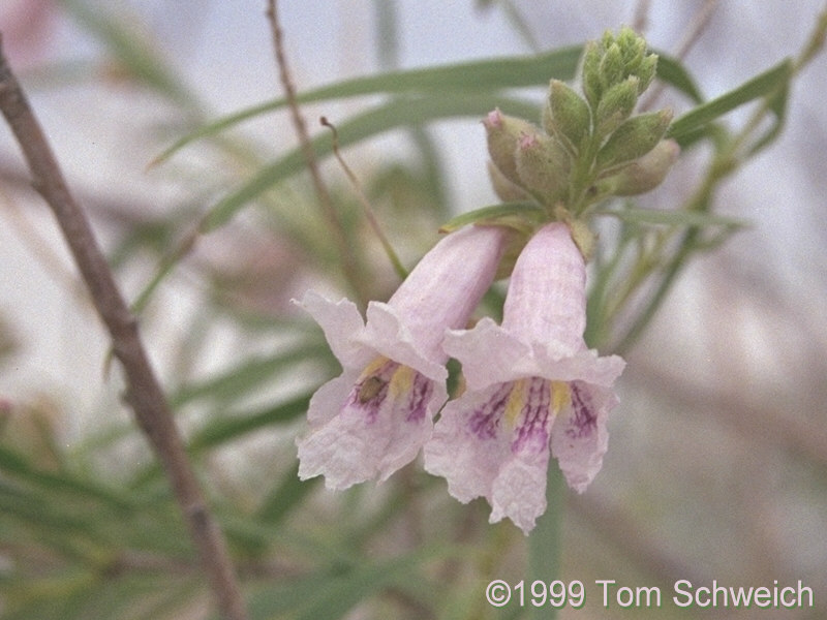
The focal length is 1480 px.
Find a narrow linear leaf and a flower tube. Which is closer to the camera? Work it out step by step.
Narrow linear leaf: pixel (442, 83), depth: about 19.4 cm
Flower tube: pixel (527, 390), depth: about 15.0 cm
Compare the depths: 15.0 < 19.4
Closer: flower tube
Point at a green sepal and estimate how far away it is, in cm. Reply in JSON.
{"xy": [500, 217], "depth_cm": 16.1}
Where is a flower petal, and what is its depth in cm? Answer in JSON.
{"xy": [370, 426], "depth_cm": 14.9}
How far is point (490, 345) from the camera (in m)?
0.140
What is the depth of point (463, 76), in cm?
19.2
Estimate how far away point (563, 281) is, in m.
0.148
